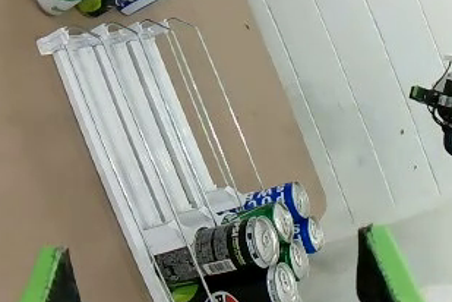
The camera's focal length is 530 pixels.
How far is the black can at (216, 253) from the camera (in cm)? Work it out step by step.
Actual size ≈ 4.8 cm
Endpoints: (213, 228), (220, 273)
Size in pixels = √((220 - 213)² + (273 - 228)²) = 46 px
Distance from the camera = focal length × actual size / size in pixels = 530 × 4.8 / 46 = 55.3 cm
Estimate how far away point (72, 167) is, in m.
0.537
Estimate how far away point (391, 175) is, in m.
2.077
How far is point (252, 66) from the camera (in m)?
1.088
